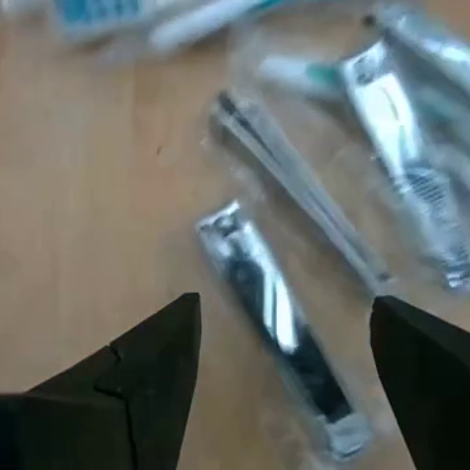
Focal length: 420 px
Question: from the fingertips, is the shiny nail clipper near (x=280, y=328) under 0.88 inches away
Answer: yes

